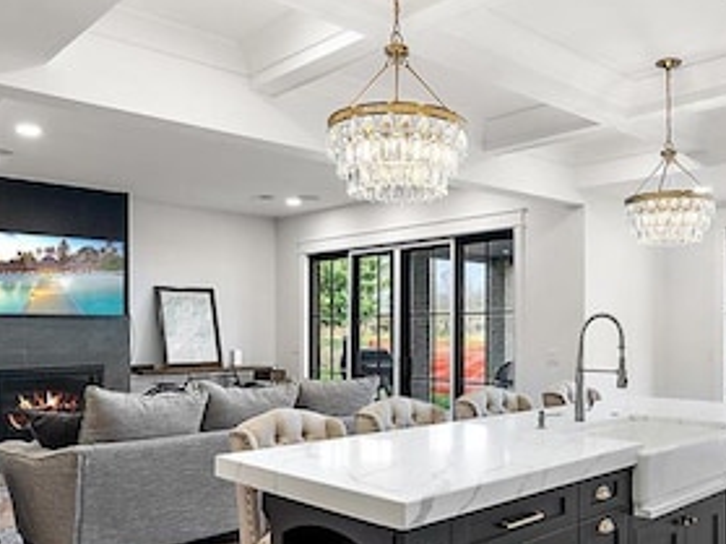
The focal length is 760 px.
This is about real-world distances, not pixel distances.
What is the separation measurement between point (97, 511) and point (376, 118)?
2.60 m

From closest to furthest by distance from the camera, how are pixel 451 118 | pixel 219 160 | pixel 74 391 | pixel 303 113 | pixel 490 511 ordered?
1. pixel 490 511
2. pixel 451 118
3. pixel 303 113
4. pixel 219 160
5. pixel 74 391

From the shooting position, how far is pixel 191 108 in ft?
13.4

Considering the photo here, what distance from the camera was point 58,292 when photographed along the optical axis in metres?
7.47

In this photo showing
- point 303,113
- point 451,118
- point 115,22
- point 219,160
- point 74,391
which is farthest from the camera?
point 74,391

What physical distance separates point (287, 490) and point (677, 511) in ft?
5.21

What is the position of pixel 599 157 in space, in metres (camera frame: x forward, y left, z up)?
(5.83, -1.87, 0.88)

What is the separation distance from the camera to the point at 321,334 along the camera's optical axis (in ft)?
29.5

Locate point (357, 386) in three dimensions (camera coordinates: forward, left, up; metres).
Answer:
(5.22, 0.02, -0.80)

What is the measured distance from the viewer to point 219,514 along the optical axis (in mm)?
4540

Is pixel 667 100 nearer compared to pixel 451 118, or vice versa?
pixel 451 118

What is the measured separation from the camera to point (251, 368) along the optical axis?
29.6ft

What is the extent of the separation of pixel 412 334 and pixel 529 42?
14.7 feet

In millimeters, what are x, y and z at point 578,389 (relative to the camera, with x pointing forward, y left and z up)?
(3143, -937, -507)

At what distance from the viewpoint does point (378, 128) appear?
2917mm

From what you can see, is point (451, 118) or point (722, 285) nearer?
point (451, 118)

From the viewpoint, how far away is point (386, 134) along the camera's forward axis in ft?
9.57

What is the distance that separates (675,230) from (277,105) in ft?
7.76

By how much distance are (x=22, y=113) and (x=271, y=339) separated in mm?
4748

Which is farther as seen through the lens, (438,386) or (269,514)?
(438,386)

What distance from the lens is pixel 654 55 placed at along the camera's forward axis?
405 centimetres

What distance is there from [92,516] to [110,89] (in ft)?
7.08

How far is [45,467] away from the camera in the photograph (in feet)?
13.7
